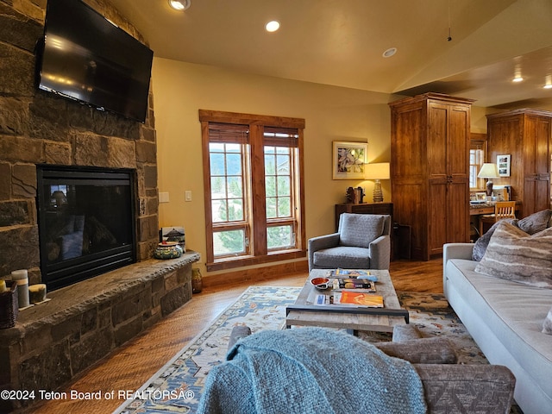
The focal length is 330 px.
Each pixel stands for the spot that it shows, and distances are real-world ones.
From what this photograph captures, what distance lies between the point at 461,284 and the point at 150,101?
10.8 ft

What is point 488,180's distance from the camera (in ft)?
21.5

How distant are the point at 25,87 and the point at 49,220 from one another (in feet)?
2.97

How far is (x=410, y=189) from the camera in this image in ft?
16.6

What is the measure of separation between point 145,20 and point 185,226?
2.16 m

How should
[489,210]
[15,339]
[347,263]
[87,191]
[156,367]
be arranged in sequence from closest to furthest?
1. [15,339]
2. [156,367]
3. [87,191]
4. [347,263]
5. [489,210]

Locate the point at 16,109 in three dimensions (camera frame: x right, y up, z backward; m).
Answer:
(-1.63, 0.61, -2.06)

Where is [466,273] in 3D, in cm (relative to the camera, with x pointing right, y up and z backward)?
(148, -52, -256)

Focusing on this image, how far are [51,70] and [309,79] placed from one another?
3215 mm

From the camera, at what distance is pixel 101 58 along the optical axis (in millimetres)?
2514

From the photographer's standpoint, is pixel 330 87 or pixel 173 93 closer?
pixel 173 93

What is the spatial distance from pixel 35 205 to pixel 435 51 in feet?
15.7

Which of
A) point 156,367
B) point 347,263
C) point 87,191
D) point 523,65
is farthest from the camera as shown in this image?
point 523,65

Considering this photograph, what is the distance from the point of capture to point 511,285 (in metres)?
2.21

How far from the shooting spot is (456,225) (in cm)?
511

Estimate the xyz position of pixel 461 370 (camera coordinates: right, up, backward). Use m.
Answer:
(0.44, -0.39, -0.78)

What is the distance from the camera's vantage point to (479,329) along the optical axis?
83.6 inches

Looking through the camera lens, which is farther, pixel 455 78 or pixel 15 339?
pixel 455 78

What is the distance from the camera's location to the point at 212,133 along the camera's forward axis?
13.3 ft

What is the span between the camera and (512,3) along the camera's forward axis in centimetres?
377

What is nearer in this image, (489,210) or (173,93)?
(173,93)

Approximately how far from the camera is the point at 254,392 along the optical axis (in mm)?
712

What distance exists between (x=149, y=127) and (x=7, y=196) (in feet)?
5.13
